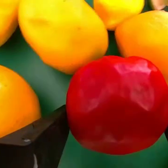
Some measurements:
Operator: What distance lies between the red strawberry at (119, 105) and the tips of the gripper?
A: 6.1 cm B: 3.6 cm
Robot: B
